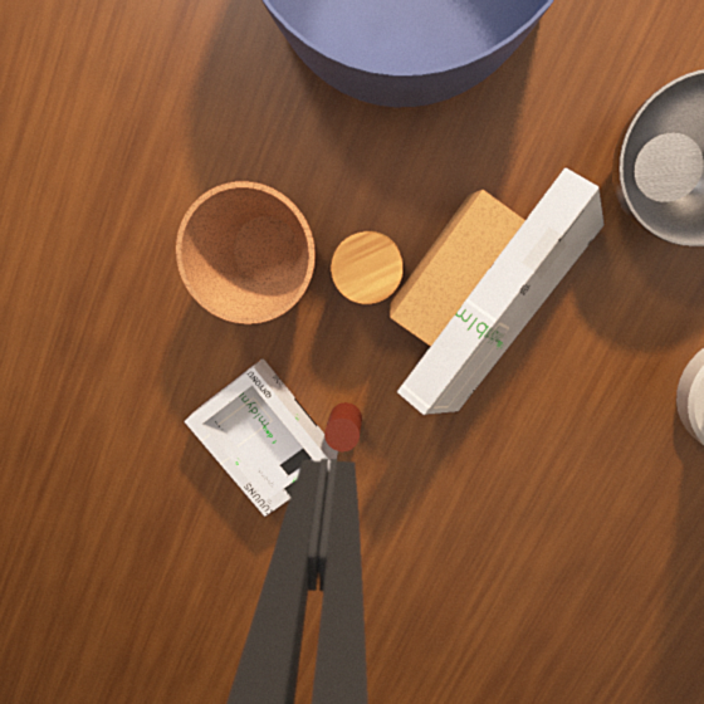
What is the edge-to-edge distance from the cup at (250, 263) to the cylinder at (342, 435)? Approximately 0.087 m.
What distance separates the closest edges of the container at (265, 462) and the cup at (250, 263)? Approximately 0.044 m.
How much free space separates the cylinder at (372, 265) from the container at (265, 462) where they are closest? Approximately 0.085 m.
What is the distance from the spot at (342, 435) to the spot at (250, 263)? Approximately 0.141 m.
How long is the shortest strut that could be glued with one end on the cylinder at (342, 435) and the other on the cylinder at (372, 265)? Approximately 0.083 m.
